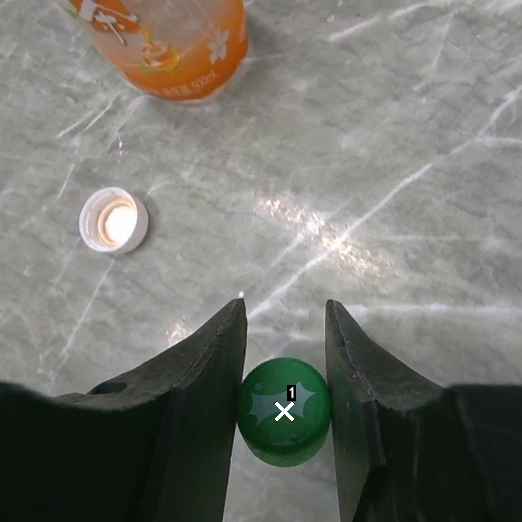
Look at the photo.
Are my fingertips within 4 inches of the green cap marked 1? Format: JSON {"answer": true}
